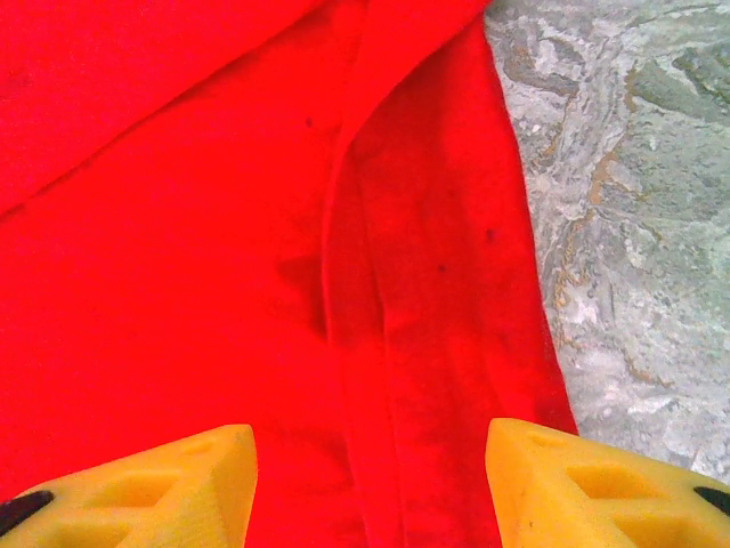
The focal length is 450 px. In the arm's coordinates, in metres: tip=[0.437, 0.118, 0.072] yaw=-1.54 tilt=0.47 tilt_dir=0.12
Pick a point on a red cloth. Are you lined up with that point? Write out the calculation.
Red cloth: at (265, 222)
Where the gripper would land: (377, 388)
Gap right in the picture ≈ -0.035 m
Gap up in the picture ≈ 0.055 m
Picture right, in the arm's axes = (cos(yaw), sin(yaw)) = (cos(-1.54), sin(-1.54)) = (0.031, -1.000)
Picture up, in the arm's axes = (-sin(yaw), cos(yaw)) = (1.000, 0.031)
Move = gap right × picture right + gap up × picture up = -0.035 × (0.031, -1.000) + 0.055 × (1.000, 0.031) = (0.054, 0.037) m
New position = tip + move = (0.437, 0.118) + (0.054, 0.037) = (0.491, 0.155) m
Distance to move = √(0.054² + 0.037²) = 0.065 m
Lined up (within 0.02 m)? 0.065 ≥ 0.02, so no
